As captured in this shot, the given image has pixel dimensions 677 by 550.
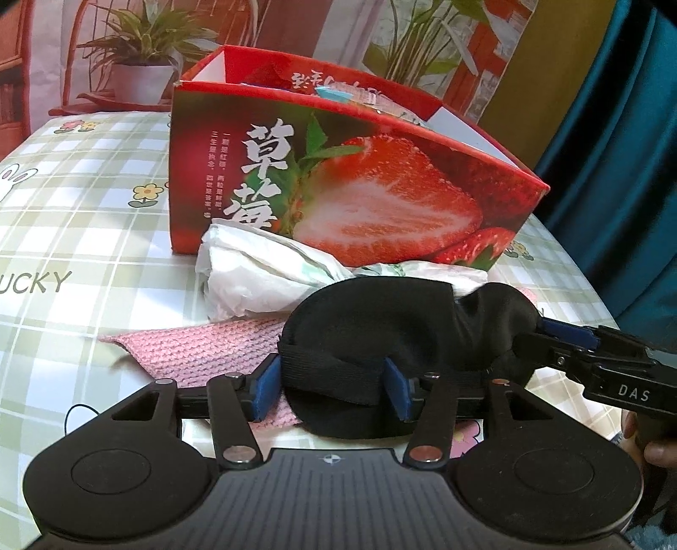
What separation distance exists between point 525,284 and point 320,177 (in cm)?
30.6

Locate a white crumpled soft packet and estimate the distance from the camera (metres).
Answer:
(262, 270), 0.168 metres

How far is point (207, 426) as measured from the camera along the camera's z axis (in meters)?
0.146

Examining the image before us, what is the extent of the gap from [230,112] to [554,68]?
82.5cm

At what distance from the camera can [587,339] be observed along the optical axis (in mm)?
192

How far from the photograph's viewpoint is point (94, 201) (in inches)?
9.02

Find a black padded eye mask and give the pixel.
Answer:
[380,321]

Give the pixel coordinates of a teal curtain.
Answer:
(612, 169)

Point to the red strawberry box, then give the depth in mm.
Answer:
[338,186], 203 mm

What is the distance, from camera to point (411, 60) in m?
0.494

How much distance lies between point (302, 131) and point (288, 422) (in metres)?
0.163

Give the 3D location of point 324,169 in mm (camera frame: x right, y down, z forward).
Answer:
(-5, -74, 192)

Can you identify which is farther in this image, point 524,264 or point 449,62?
point 449,62

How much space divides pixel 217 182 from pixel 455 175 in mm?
166

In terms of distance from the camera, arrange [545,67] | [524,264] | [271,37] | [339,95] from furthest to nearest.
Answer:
1. [545,67]
2. [271,37]
3. [524,264]
4. [339,95]

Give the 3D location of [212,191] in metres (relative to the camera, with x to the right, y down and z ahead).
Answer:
(-0.077, -0.061, 0.187)

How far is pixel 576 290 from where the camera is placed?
15.69 inches

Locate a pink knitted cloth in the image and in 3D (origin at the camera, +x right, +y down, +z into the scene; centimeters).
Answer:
(199, 350), at (-7.5, 3.7, 16.4)

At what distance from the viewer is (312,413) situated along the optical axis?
153 millimetres

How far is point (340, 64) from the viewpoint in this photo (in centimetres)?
49.9

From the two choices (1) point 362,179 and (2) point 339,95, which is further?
(2) point 339,95

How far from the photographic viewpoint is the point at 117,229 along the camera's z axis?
0.218 metres
